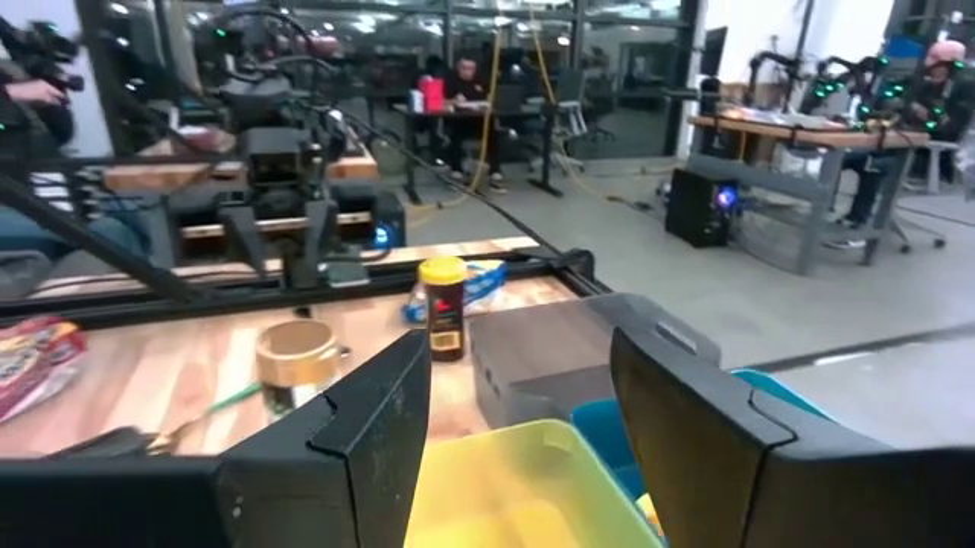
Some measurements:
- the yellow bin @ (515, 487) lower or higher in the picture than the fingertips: lower
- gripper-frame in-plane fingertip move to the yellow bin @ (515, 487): right: 0.4 in and down: 8.6 in
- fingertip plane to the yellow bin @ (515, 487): 7.3 in
